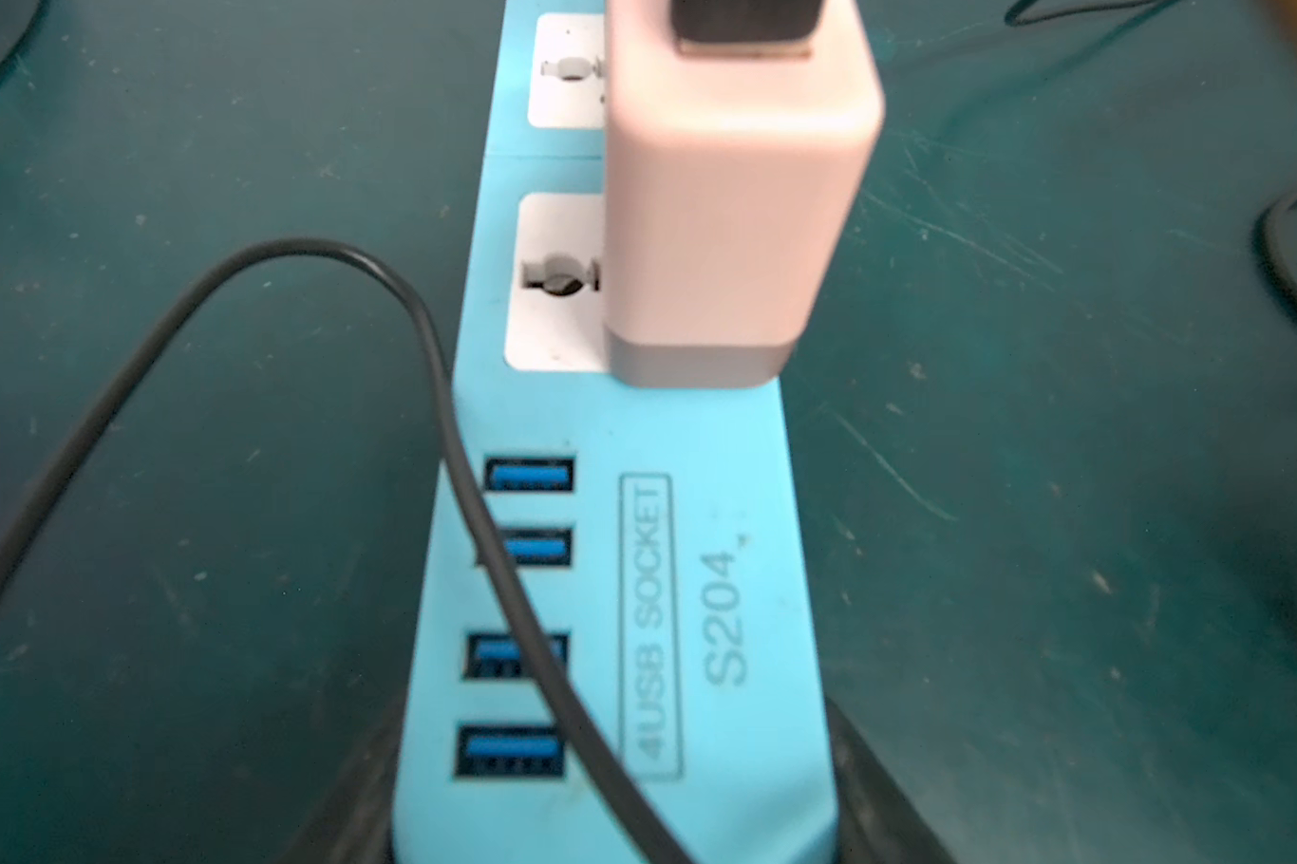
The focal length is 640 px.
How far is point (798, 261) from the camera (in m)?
0.069
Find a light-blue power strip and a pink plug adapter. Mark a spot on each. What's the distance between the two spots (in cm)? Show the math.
Light-blue power strip: pixel (641, 489), depth ≈ 8.1 cm
Pink plug adapter: pixel (742, 129), depth ≈ 5.8 cm
Gap across the image ≈ 3.6 cm
Depth gap = 8.1 − 5.8 = 2.3 cm
Distance = √(gap across the image² + depth gap²) = √(3.6² + 2.3²) = 4.3 cm
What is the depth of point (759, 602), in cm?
7.5
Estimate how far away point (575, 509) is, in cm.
7.9
